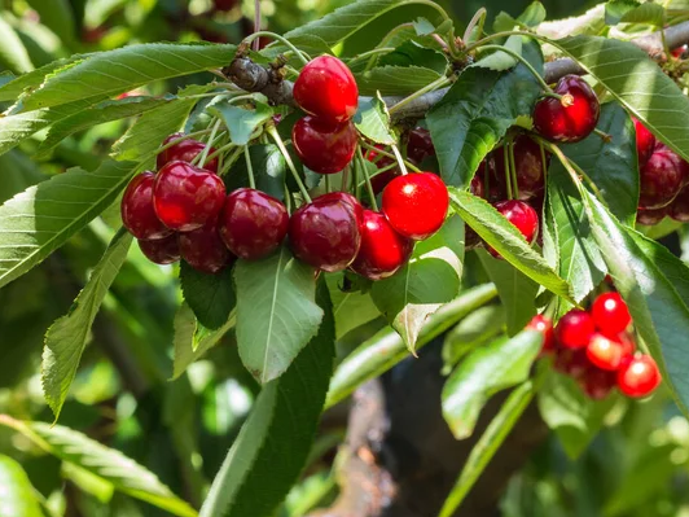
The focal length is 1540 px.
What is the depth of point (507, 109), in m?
0.533
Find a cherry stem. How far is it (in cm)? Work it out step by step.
Pixel: (289, 163)
Edges: (271, 126), (310, 202)
Size in the image = √((310 − 271)² + (202 − 126)²) = 85 px
Physical size ≈ 2.8 cm
Depth = focal length × physical size / size in the image = 1540 × 2.8 / 85 = 50.7 cm
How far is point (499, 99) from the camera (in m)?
0.533
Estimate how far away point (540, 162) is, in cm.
55.4
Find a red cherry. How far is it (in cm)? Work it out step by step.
Pixel: (325, 233)
Edges: (312, 201), (342, 268)
Size in the image = √((342 − 312)² + (268 − 201)²) = 73 px
Physical size ≈ 2.3 cm
Depth = focal length × physical size / size in the image = 1540 × 2.3 / 73 = 48.5 cm
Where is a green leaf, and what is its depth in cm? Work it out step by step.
Pixel: (124, 71)
Edges: (21, 103), (233, 45)
Size in the image = √((233 − 21)² + (103 − 45)²) = 220 px
Physical size ≈ 7.0 cm
Depth = focal length × physical size / size in the image = 1540 × 7.0 / 220 = 49.0 cm
